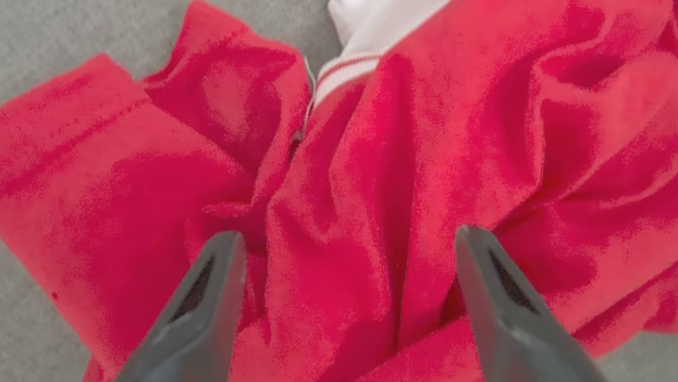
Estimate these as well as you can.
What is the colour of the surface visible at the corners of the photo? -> The surface is grey.
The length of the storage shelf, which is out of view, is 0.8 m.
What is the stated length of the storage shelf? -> The stated length of the storage shelf is 0.8 m.
What distance separates point 347,202 from the camera in cm? -> 13.7 centimeters.
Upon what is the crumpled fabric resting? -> The crumpled fabric is resting on a flat, plain surface.
Estimate how far from the lens point 220,133 is. In cm, please. -> 17.6 centimeters.
Where along the depth axis is the spot @ 488,112, counting from the camera in cm? -> 13.6 centimeters.
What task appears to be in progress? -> Handling crumpled fabric
